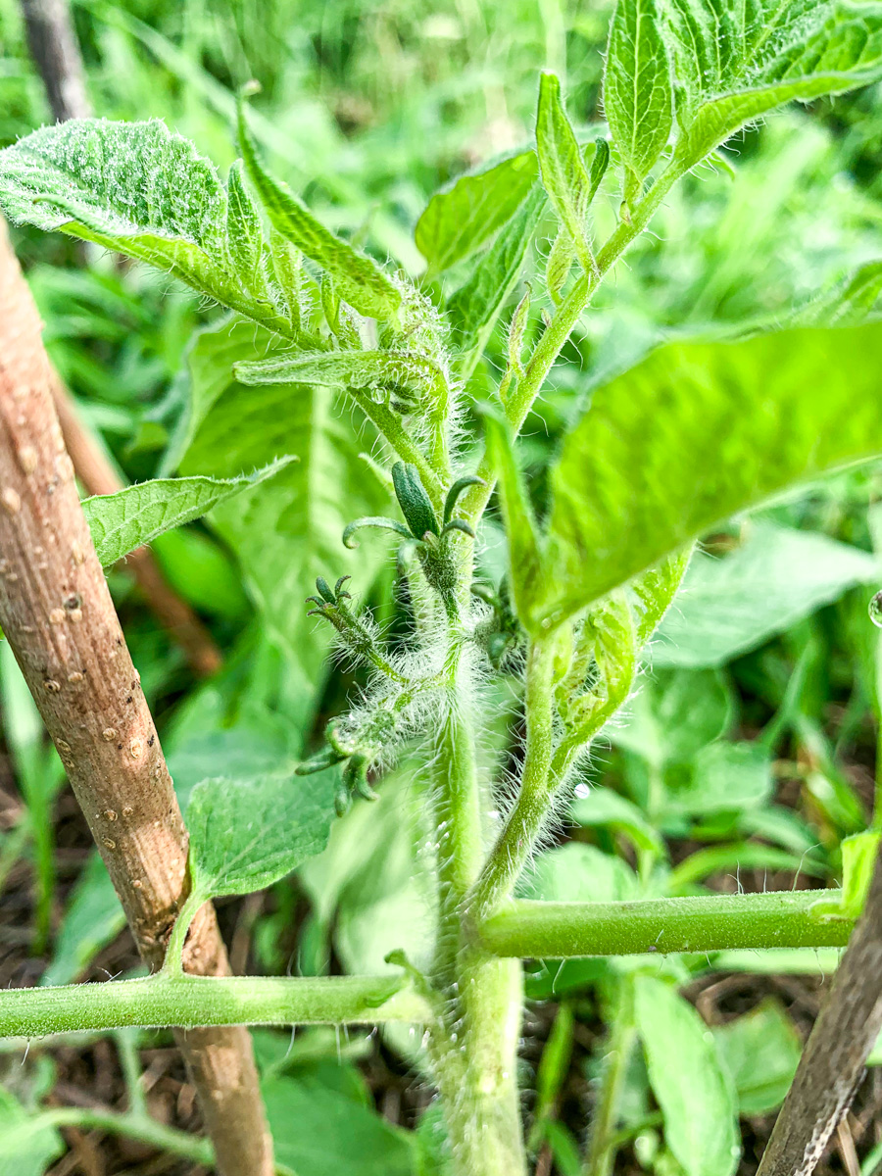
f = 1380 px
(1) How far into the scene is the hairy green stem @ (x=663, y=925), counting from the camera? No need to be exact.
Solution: 16 centimeters.
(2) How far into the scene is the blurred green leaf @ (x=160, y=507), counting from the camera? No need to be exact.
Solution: 17 centimeters.
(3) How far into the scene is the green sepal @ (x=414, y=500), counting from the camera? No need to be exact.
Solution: 16 centimeters.
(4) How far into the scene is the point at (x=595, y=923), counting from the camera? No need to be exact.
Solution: 17 centimeters.
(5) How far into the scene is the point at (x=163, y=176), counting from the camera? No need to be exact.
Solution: 16 centimeters.
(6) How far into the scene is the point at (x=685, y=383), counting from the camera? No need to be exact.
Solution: 12 centimeters.
